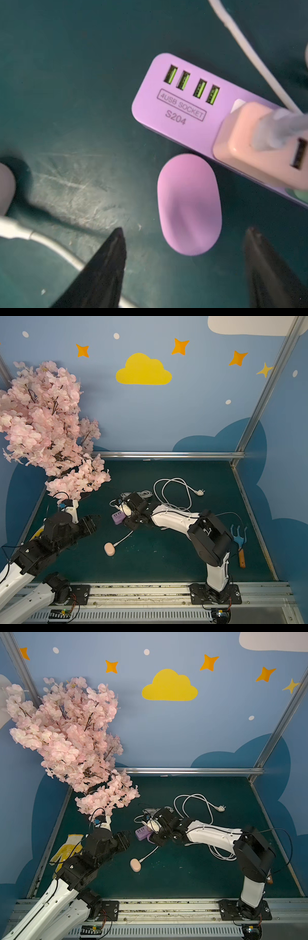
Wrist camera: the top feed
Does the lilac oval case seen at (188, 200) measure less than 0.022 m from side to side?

nope

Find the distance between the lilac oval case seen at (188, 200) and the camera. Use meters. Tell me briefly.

Roughly 0.133 m from the viewpoint.

